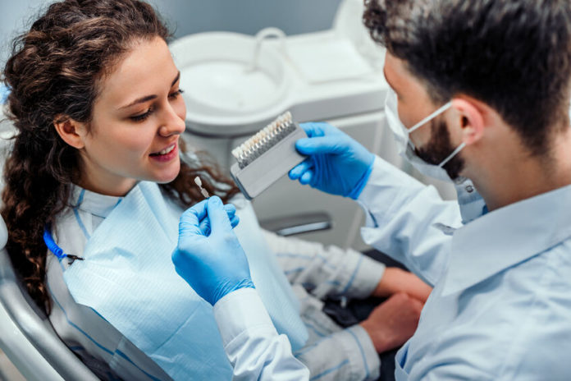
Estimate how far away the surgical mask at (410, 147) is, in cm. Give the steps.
Edges: (449, 101), (448, 182)
Physical span ≈ 10.5 cm
Apparent span = sqrt((449 - 448)^2 + (182 - 101)^2) = 81 px
Focal length ≈ 1340 px
Depth = focal length * physical span / apparent span = 1340 * 10.5 / 81 = 173.7 cm
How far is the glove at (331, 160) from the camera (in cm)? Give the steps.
Edges: (295, 145), (373, 165)
Physical span ≈ 11.1 cm
Apparent span = sqrt((373 - 295)^2 + (165 - 145)^2) = 81 px
Depth = focal length * physical span / apparent span = 1340 * 11.1 / 81 = 183.6 cm
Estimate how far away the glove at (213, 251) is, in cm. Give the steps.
Edges: (196, 203), (219, 300)
Physical span ≈ 13.2 cm
Apparent span = sqrt((219 - 196)^2 + (300 - 203)^2) = 100 px
Depth = focal length * physical span / apparent span = 1340 * 13.2 / 100 = 176.9 cm
